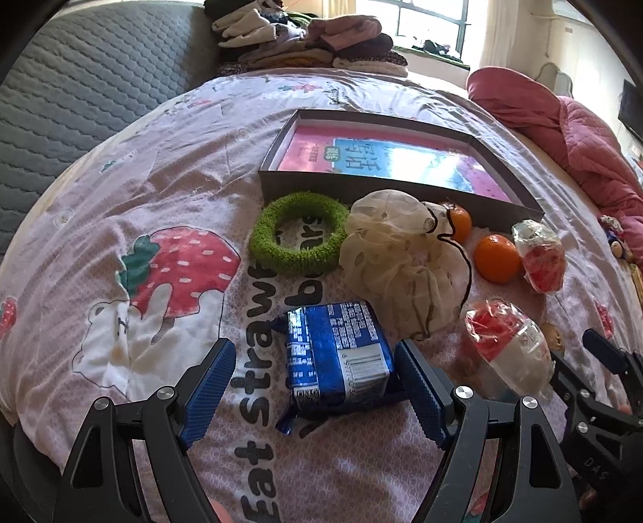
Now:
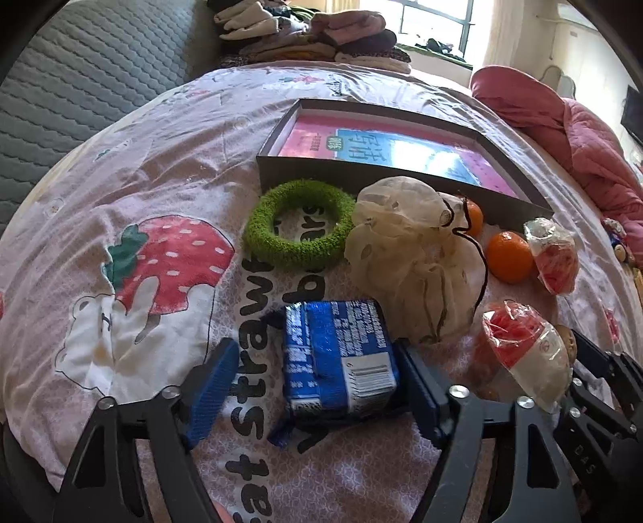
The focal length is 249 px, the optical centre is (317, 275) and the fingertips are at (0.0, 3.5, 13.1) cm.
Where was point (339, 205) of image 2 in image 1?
[335, 216]
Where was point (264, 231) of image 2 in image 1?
[267, 241]
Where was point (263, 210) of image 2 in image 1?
[265, 222]
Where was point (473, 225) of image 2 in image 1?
[458, 231]
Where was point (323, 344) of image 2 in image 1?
[321, 340]
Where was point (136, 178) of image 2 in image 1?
[144, 190]
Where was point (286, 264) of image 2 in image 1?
[288, 271]
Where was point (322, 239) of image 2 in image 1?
[319, 248]
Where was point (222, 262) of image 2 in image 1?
[229, 270]
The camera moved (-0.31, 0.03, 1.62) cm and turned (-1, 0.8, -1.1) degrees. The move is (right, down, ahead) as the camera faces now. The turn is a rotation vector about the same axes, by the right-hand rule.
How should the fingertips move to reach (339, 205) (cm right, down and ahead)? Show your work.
In image 1: (335, 216)
Lens distortion: small
Corrected for the turn = (335, 216) rotated by (1, -0.8, 1.1) degrees = (333, 212)
Shift in y = 212 - 205 = 7 px, too small to triangulate
Estimated depth: about 15.9 cm
Right of the camera = (x - centre x) * depth / focal length = (339 - 317) * 15.9 / 249 = 1.4 cm
Down from the camera = (y - centre y) * depth / focal length = (205 - 275) * 15.9 / 249 = -4.5 cm
From the fingertips = (right, down, depth) - fingertips = (1.4, -4.5, 15.9) - (0.0, 3.5, 13.1) = (1.4, -8.0, 2.8) cm
Between the fingers? no
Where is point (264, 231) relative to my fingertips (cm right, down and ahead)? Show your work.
In image 1: (267, 241)
Lens distortion: small
Corrected for the turn = (267, 241) rotated by (1, -0.8, 1.1) degrees = (264, 235)
Shift in y = 235 - 231 = 4 px, too small to triangulate
Estimated depth: about 14.4 cm
Right of the camera = (x - centre x) * depth / focal length = (264 - 317) * 14.4 / 249 = -3.1 cm
Down from the camera = (y - centre y) * depth / focal length = (231 - 275) * 14.4 / 249 = -2.5 cm
From the fingertips = (right, down, depth) - fingertips = (-3.1, -2.5, 14.4) - (0.0, 3.5, 13.1) = (-3.1, -6.0, 1.3) cm
Between the fingers? no
